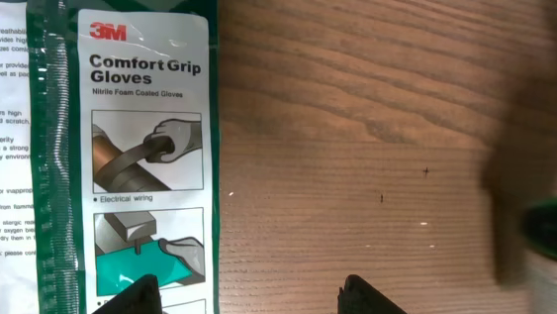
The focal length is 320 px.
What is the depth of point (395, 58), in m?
0.203
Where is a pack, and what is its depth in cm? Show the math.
Location: (123, 52)
Endpoints: (32, 179), (217, 176)
Apparent span = √((217 − 32)² + (179 − 176)²) = 185 px
True span ≈ 8.3 cm
Distance = focal length × true span / apparent span = 320 × 8.3 / 185 = 14.4 cm
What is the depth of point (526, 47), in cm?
22.9
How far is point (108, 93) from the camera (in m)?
0.148
